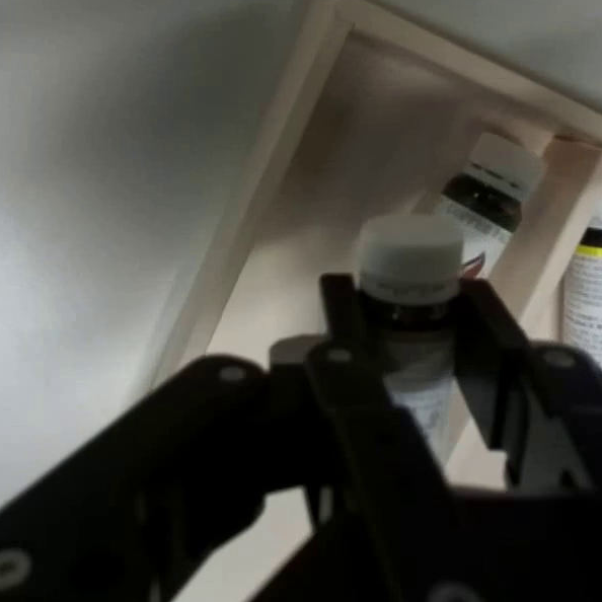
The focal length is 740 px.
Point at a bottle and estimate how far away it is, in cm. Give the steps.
Position in the image: (484, 193)
Edges: (447, 183), (517, 226)
Apparent size = sqrt((517 - 447)^2 + (226 - 183)^2) = 82 px
Physical size ≈ 2.3 cm
Depth = focal length * physical size / apparent size = 740 * 2.3 / 82 = 20.8 cm
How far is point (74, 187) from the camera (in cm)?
20.9
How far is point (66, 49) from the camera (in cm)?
19.9
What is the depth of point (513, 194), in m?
0.214
